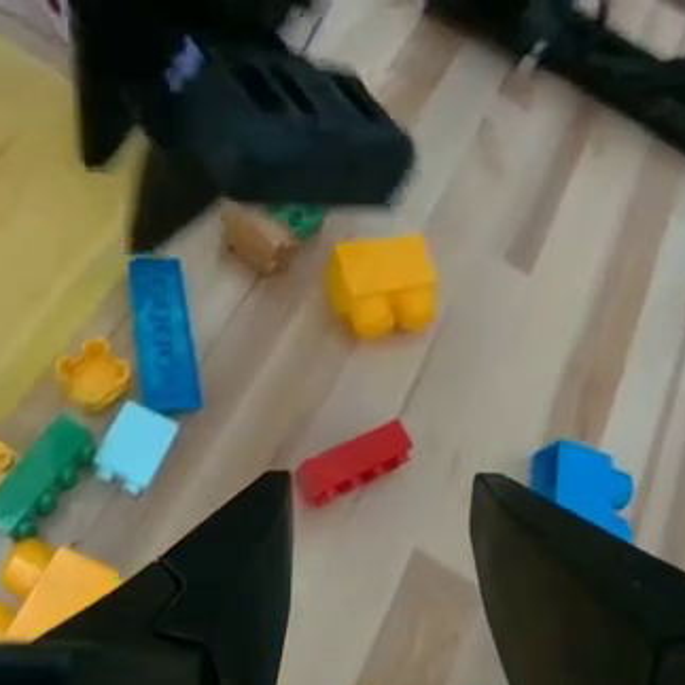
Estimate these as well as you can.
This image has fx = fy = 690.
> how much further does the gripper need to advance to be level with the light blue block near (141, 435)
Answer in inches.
Approximately 9.6 inches.
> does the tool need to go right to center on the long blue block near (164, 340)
Nope.
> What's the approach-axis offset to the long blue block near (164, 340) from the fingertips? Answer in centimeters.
28.9 centimeters more.
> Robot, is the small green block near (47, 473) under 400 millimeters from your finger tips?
Yep.
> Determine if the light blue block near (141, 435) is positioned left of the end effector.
Yep.
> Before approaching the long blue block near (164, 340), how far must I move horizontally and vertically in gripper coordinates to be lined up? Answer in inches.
You'd move 4.2 inches left and 2.2 inches down.
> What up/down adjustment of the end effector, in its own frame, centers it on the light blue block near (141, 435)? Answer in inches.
The gripper should go 3.8 inches down.
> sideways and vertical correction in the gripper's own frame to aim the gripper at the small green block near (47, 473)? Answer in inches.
Move 5.8 inches left and 3.9 inches down.
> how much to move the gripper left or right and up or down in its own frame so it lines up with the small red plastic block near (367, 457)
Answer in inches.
Go 0.5 inches right and 4.4 inches down.
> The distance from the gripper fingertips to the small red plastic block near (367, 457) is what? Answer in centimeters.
It's 27.8 centimeters.
